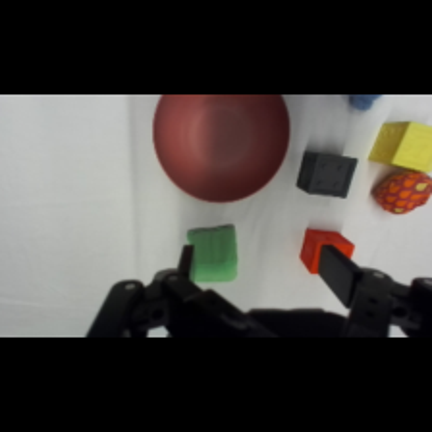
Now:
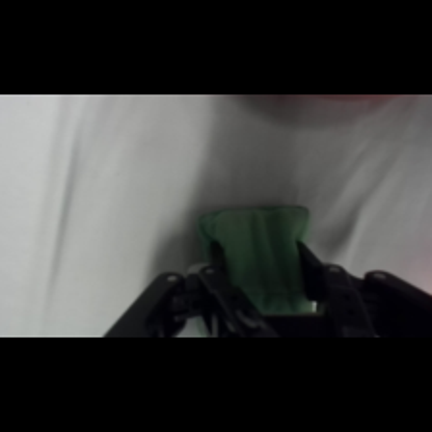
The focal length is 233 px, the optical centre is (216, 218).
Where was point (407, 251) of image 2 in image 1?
[283, 236]
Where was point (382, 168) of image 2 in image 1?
[263, 204]
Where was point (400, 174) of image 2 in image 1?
[271, 205]
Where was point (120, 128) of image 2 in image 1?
[150, 209]
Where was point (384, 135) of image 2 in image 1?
[260, 191]
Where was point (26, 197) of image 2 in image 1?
[120, 241]
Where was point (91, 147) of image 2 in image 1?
[141, 219]
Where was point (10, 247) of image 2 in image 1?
[119, 261]
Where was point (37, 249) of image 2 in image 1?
[129, 260]
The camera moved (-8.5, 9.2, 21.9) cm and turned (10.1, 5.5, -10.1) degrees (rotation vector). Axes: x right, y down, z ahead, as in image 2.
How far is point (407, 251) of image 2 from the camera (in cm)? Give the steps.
Same point in image 1: (283, 236)
Lens distortion: small
With the camera's turn undone = (283, 236) rotated by (-10.1, -5.5, 10.1) degrees = (253, 287)
Disparity in x = 253 - 407 = -154 px
Pixels from centre = 253 - 216 = 37 px
Depth = (focal length * move right - pixels from centre * move ahead) / disparity = (233 * (-8.5) - 37 * 21.9) / (-154) = (-1980.5 - 810.3) / (-154) = -2790.8 / (-154) = 18.1 cm
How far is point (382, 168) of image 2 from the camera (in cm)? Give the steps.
Same point in image 1: (263, 204)
Lens distortion: small
With the camera's turn undone = (263, 204) rotated by (-10.1, -5.5, 10.1) degrees = (239, 251)
Disparity in x = 239 - 382 = -143 px
Pixels from centre = 239 - 216 = 23 px
Depth = (focal length * move right - pixels from centre * move ahead) / disparity = (233 * (-8.5) - 23 * 21.9) / (-143) = (-1980.5 - 503.7) / (-143) = -2484.2 / (-143) = 17.4 cm
